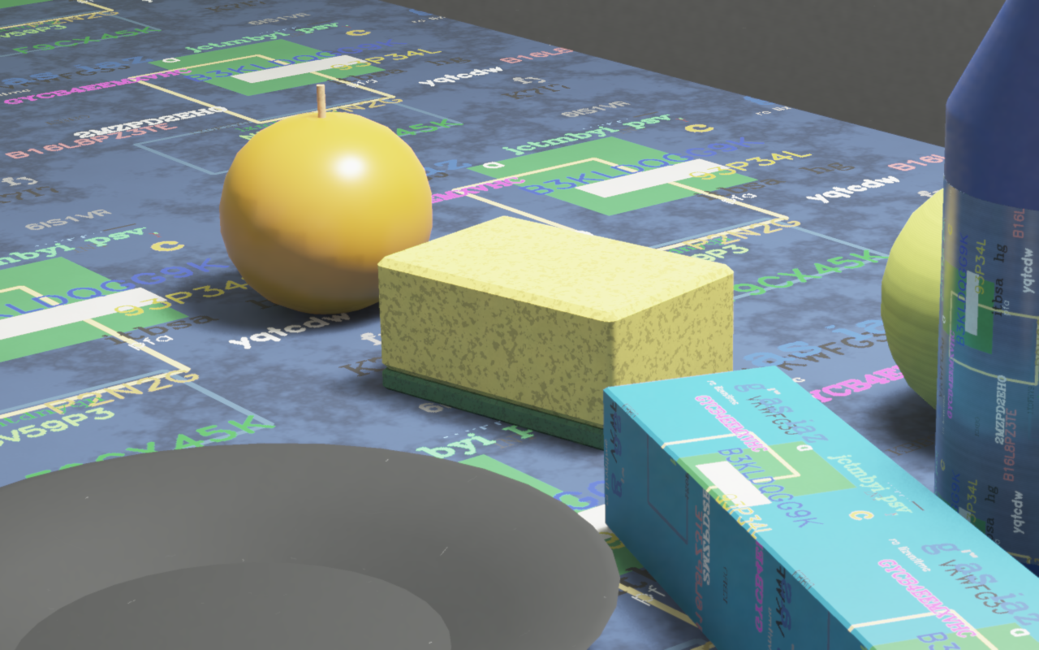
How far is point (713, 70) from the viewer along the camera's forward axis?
5043mm

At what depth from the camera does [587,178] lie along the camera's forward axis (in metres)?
0.972

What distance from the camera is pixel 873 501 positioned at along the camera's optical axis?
575 millimetres

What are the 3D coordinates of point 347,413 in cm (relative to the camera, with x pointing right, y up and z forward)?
(-4.9, -2.5, 74.2)

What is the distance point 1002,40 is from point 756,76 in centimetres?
443.9

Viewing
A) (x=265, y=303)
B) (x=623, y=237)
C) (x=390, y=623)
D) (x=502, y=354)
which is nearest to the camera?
(x=390, y=623)

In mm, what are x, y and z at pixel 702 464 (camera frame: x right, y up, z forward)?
(42, -32, 598)

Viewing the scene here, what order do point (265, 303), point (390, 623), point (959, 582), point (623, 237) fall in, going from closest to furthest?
point (959, 582), point (390, 623), point (265, 303), point (623, 237)

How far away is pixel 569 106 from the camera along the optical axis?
1.076m

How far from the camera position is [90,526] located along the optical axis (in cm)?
63.6

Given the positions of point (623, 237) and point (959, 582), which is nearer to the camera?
point (959, 582)

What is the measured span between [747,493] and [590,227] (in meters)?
0.339

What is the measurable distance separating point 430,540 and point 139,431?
0.135m

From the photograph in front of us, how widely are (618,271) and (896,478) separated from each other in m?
0.162

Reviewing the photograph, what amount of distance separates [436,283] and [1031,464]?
20.5 centimetres

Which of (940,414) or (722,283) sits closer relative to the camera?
(940,414)

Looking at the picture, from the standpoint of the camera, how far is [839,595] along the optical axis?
529 millimetres

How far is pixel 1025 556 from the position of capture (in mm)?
596

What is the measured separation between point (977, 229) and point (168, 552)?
0.683 feet

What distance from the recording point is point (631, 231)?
905 mm

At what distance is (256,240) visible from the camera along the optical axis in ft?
2.621

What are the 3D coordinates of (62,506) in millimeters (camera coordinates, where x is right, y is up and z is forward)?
(-111, -44, 639)

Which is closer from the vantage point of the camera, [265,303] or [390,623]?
[390,623]
